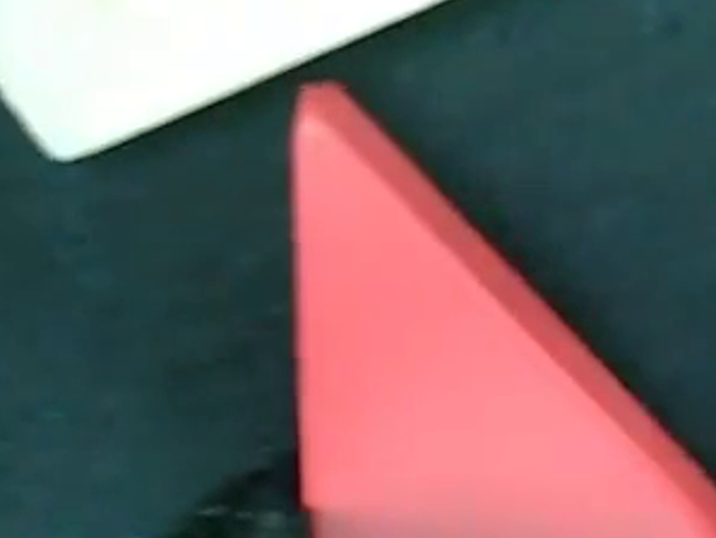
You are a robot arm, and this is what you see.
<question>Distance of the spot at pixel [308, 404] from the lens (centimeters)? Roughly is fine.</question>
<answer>Around 11 centimeters.</answer>
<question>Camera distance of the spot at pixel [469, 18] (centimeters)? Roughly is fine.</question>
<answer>The depth is 9 centimeters.</answer>
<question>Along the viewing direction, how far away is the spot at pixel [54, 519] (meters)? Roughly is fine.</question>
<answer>Estimated at 0.12 meters.</answer>
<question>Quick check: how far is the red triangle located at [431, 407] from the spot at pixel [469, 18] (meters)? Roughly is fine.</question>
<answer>Close to 0.04 meters.</answer>
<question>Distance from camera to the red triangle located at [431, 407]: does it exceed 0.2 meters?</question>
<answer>no</answer>
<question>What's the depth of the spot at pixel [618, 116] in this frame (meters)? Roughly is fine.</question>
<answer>Maybe 0.09 meters.</answer>
